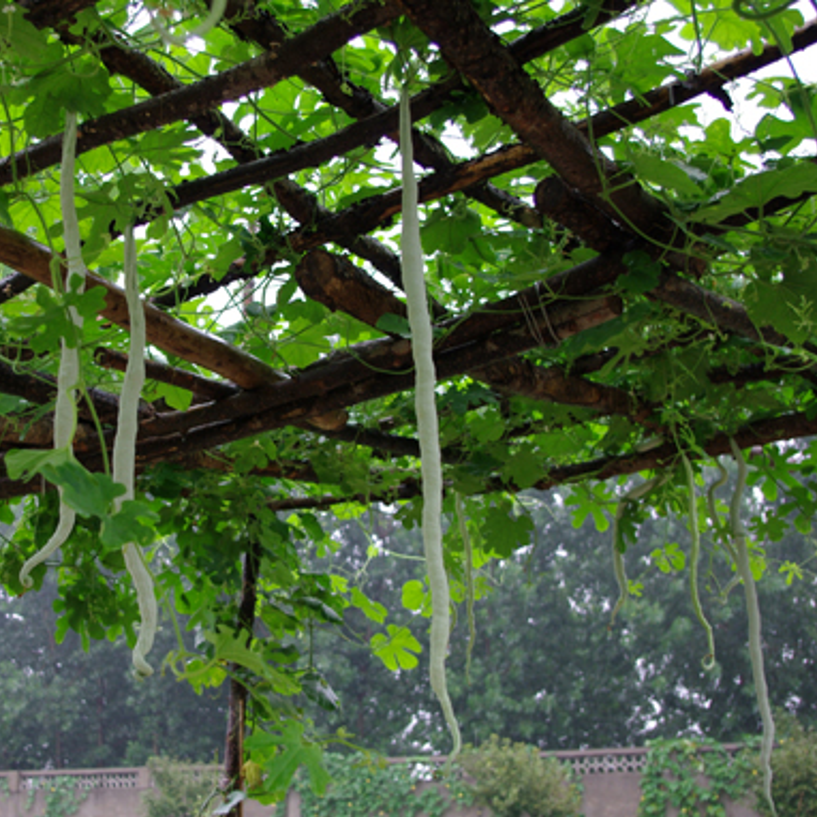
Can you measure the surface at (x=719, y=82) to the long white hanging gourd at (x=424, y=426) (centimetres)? 108.9 cm
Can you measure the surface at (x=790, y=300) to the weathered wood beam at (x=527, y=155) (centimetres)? 69.8 cm
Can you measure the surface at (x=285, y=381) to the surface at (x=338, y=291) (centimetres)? 37.5 cm
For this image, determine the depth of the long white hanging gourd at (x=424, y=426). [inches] 92.6 in
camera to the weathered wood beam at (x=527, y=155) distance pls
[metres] 2.723 m
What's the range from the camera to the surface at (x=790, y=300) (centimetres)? 273.8 cm
